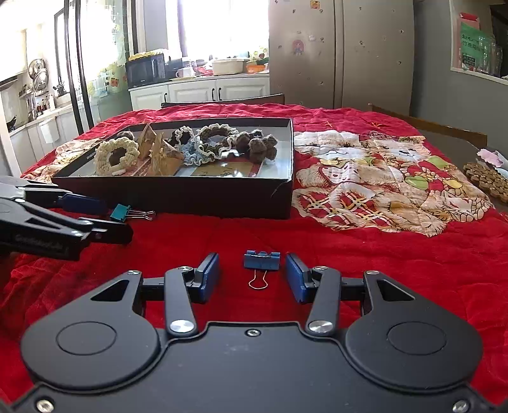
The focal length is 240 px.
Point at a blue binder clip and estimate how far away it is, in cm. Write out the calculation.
Pixel: (261, 260)
Endpoints: (243, 259), (280, 262)
Size in the image = sqrt((280 - 243)^2 + (262 - 259)^2) = 37 px
True size: about 2.7 cm
Distance = focal length * true size / size in the image = 240 * 2.7 / 37 = 17.5 cm
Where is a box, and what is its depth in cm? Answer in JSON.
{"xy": [222, 200], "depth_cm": 21.3}
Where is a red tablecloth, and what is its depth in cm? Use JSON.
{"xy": [381, 254], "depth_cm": 16.8}
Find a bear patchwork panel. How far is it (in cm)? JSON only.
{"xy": [381, 178], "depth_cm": 27.6}
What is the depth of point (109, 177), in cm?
22.0
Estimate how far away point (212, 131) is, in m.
0.348
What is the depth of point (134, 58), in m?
1.705
